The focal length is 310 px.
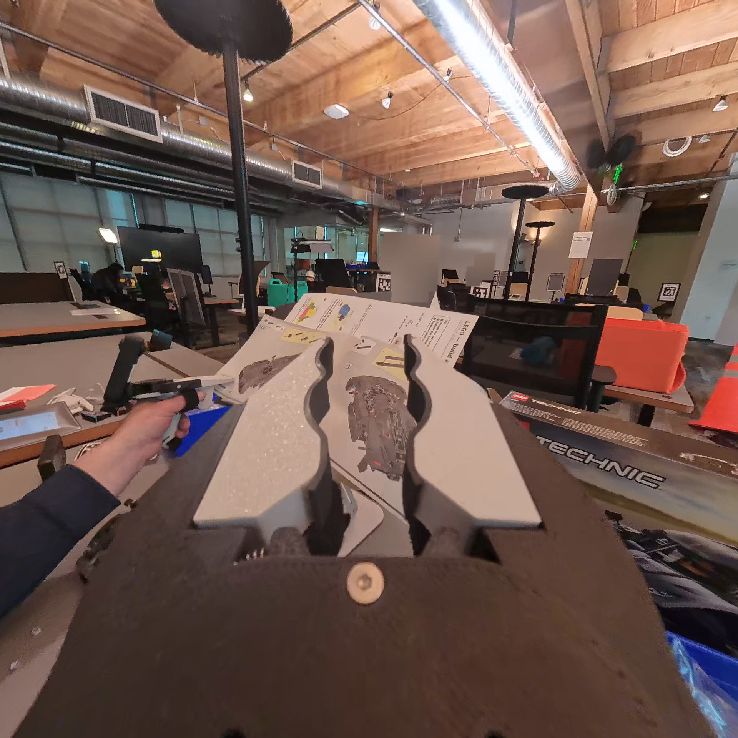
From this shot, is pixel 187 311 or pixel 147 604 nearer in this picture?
pixel 147 604

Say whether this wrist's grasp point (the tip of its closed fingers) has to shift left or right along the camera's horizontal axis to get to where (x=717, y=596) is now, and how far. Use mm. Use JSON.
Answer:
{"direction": "right", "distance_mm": 343}

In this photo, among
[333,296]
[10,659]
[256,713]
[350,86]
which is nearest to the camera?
[256,713]

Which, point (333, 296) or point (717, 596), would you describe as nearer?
point (717, 596)

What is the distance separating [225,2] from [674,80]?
213.27 inches

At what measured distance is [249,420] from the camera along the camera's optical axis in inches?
3.40

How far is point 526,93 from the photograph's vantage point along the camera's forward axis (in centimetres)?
286.5

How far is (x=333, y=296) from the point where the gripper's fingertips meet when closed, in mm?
527

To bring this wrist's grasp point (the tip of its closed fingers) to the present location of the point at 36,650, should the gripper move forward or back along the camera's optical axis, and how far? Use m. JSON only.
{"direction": "forward", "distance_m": 0.202}

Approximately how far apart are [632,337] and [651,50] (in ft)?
12.032

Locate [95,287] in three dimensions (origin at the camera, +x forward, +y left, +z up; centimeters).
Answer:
(487.3, 429.8, 127.9)

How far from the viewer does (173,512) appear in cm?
6.3

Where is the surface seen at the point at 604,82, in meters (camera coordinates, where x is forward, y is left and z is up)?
(3.631, -2.756, 3.356)

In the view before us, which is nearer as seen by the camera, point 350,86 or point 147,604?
point 147,604

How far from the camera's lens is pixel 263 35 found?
102.9 centimetres

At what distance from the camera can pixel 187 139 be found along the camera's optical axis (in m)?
4.160

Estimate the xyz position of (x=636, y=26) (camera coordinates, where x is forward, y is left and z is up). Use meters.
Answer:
(2.944, -2.542, 3.258)

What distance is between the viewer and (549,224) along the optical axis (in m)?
4.366

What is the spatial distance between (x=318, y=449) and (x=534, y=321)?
1.193 m

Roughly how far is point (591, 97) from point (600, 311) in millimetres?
4067

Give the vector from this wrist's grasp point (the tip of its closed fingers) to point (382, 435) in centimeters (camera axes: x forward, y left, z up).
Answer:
(25.6, -1.7, -10.3)

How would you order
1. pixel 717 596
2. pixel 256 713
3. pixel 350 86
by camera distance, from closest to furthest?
pixel 256 713 → pixel 717 596 → pixel 350 86

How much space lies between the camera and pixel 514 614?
46 millimetres

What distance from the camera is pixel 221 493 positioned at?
0.067m

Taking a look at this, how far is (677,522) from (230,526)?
440 millimetres

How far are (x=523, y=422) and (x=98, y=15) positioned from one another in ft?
17.209

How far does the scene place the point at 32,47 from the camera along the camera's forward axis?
308.9 centimetres
